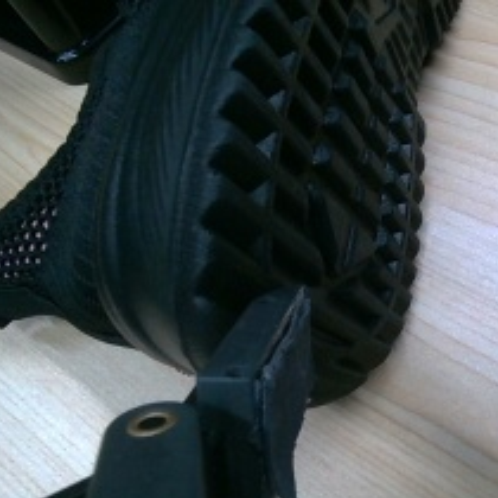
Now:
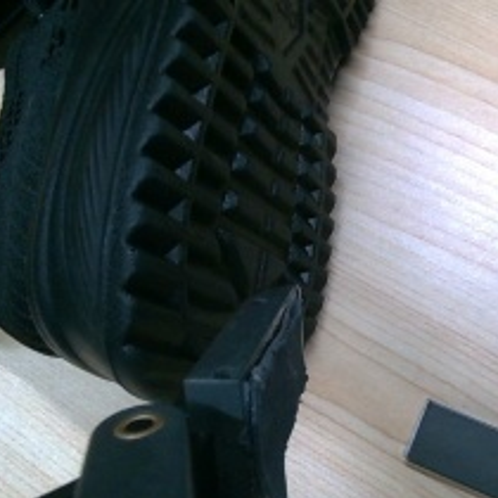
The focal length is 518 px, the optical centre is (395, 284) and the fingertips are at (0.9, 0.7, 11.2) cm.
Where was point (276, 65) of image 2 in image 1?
[370, 27]
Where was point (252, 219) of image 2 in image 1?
[344, 181]
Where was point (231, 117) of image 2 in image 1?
[325, 64]
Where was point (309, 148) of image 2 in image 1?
[400, 126]
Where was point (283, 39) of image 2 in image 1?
[376, 8]
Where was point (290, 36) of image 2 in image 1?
[383, 9]
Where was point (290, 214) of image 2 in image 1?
[379, 193]
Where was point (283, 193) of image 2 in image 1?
[374, 164]
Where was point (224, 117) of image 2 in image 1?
[319, 61]
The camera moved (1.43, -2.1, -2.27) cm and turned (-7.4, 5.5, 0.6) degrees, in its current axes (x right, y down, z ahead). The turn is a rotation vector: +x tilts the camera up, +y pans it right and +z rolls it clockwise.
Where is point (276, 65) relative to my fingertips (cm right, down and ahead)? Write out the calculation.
Same point in image 1: (370, 27)
Lens distortion: small
Without the rotation = (370, 27) rotated by (7.4, -5.5, -0.6) degrees = (312, -65)
Parallax in y = -65 - 65 = -130 px
Pixels from centre = -65 - 284 = -349 px
Depth = (focal length * move down - pixels from centre * move ahead) / parallax = (518 * (-2.1) - (-349) * (-2.27)) / (-130) = (-1087.8 - 792.23) / (-130) = -1880.03 / (-130) = 14.5 cm
Right of the camera = (x - centre x) * depth / focal length = (276 - 395) * 14.5 / 518 = -3.3 cm
Down from the camera = (y - centre y) * depth / focal length = (65 - 284) * 14.5 / 518 = -6.1 cm
From the fingertips = (right, down, depth) - fingertips = (-3.3, -6.1, 14.5) - (0.9, 0.7, 11.2) = (-4.2, -6.8, 3.3) cm
Between the fingers? no
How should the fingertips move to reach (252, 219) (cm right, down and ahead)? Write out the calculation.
Same point in image 1: (344, 181)
Lens distortion: small
Without the rotation = (344, 181) rotated by (7.4, -5.5, -0.6) degrees = (289, 108)
Parallax in y = 108 - 219 = -111 px
Pixels from centre = 108 - 284 = -176 px
Depth = (focal length * move down - pixels from centre * move ahead) / parallax = (518 * (-2.1) - (-176) * (-2.27)) / (-111) = (-1087.8 - 399.52) / (-111) = -1487.32 / (-111) = 13.4 cm
Right of the camera = (x - centre x) * depth / focal length = (252 - 395) * 13.4 / 518 = -3.7 cm
Down from the camera = (y - centre y) * depth / focal length = (219 - 284) * 13.4 / 518 = -1.7 cm
From the fingertips = (right, down, depth) - fingertips = (-3.7, -1.7, 13.4) - (0.9, 0.7, 11.2) = (-4.6, -2.4, 2.2) cm
Between the fingers? no
